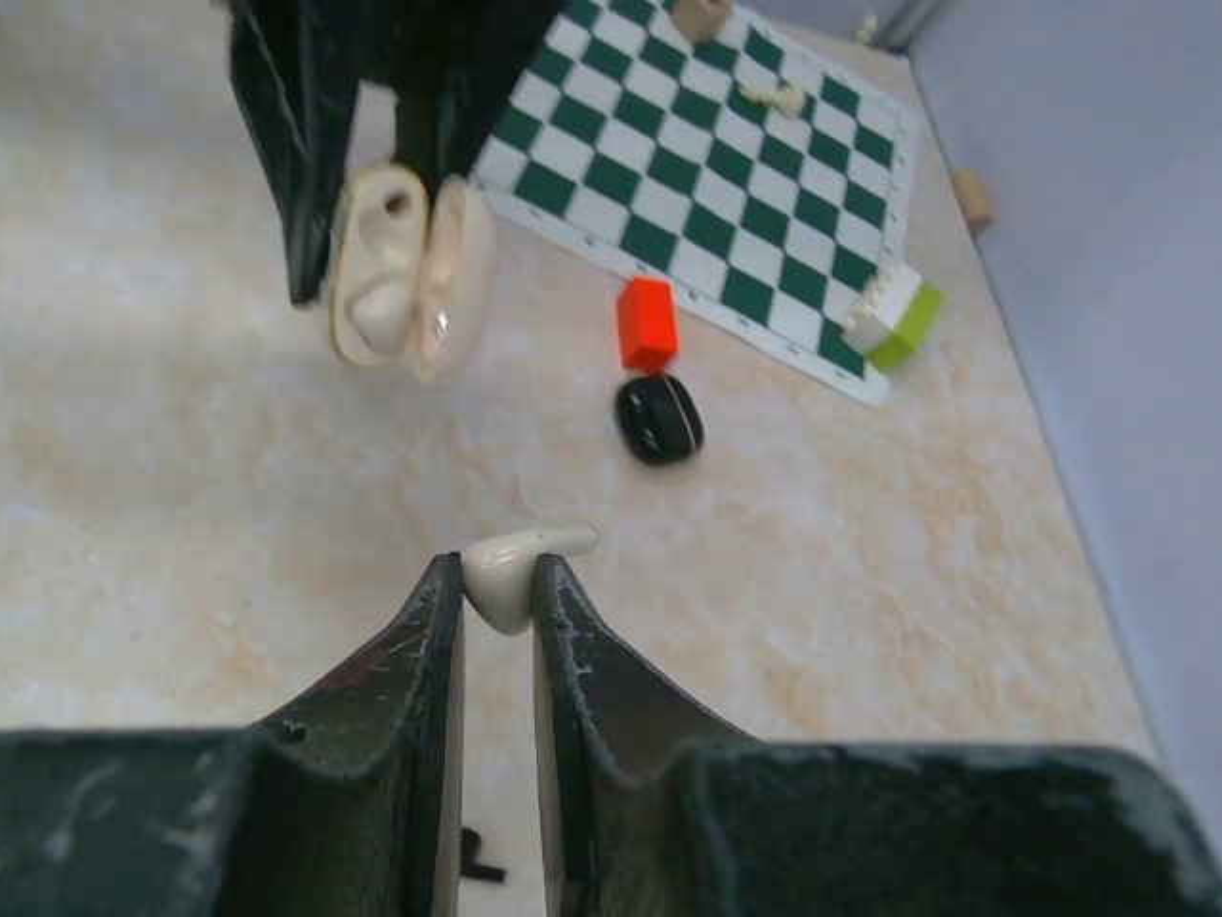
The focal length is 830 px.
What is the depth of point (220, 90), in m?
0.472
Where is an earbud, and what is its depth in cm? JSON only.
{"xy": [495, 562], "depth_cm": 14.4}
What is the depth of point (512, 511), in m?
0.420
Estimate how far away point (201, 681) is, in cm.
34.0
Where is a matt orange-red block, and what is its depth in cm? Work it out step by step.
Location: (648, 325)
Edge pixels: (644, 277), (650, 372)
Size in the image = sqrt((650 - 644)^2 + (372 - 277)^2) = 95 px
Real size ≈ 5.6 cm
Distance from the camera = focal length * real size / size in the image = 830 * 5.6 / 95 = 48.9 cm
